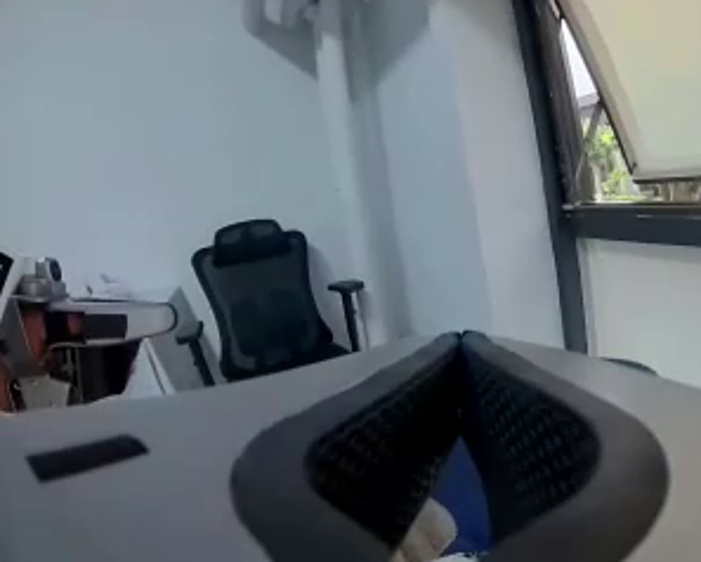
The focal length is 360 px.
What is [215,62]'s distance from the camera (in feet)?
4.923

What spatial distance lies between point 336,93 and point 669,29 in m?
1.144

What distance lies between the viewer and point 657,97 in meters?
0.627

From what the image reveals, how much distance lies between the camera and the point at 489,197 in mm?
835

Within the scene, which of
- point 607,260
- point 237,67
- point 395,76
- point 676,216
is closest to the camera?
point 676,216

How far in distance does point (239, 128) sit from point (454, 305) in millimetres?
1239

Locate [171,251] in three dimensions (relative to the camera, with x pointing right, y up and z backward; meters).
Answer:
(-0.816, 0.096, -1.680)

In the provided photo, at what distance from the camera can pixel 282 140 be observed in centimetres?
164.9

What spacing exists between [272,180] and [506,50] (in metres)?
1.225

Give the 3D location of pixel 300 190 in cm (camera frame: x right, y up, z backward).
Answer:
(-24.6, 41.8, -172.3)

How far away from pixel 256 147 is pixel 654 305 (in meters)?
1.679

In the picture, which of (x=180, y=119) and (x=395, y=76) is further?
(x=180, y=119)

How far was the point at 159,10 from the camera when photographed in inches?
54.50

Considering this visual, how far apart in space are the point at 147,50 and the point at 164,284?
41.49 inches

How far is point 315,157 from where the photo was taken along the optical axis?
169.2 cm

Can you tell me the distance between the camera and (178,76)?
1.492 m

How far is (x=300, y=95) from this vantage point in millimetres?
1601

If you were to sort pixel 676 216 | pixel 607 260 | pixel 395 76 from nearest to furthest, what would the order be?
1. pixel 676 216
2. pixel 607 260
3. pixel 395 76

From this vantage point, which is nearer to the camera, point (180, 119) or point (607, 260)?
point (607, 260)

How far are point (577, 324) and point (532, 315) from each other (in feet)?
0.546

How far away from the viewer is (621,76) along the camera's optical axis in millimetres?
687

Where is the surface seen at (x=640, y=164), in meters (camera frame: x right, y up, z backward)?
(0.839, 0.293, -0.777)
